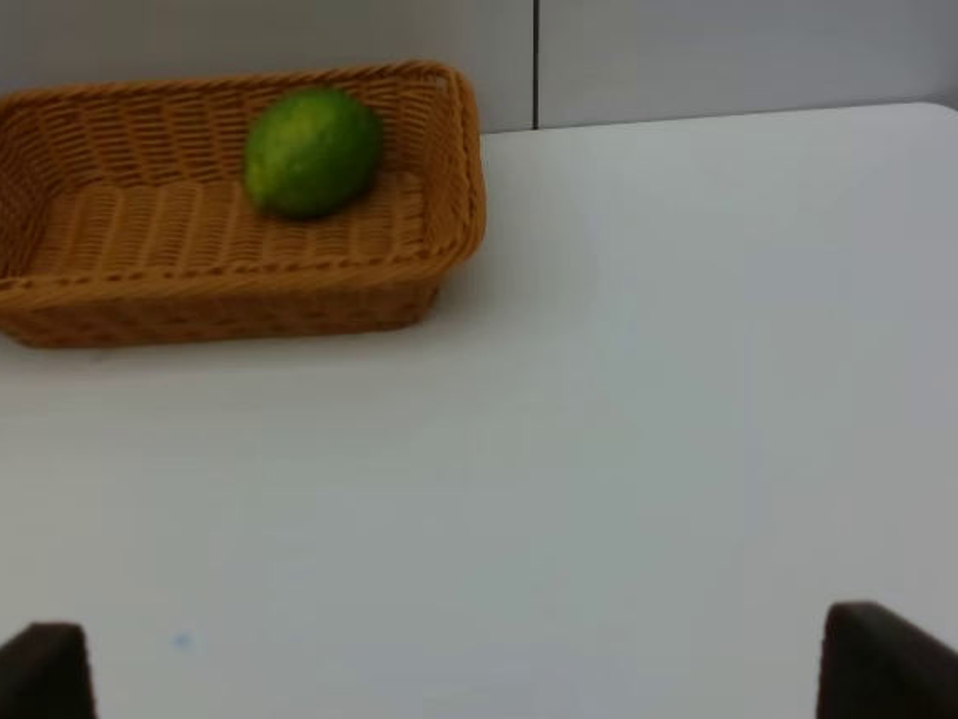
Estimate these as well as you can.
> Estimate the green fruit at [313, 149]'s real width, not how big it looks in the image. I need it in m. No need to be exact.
0.08 m.
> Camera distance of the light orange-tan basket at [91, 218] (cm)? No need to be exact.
63 cm.
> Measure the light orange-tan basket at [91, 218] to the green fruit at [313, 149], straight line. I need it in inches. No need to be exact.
6 in.
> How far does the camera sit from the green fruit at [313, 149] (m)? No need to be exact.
0.57 m.
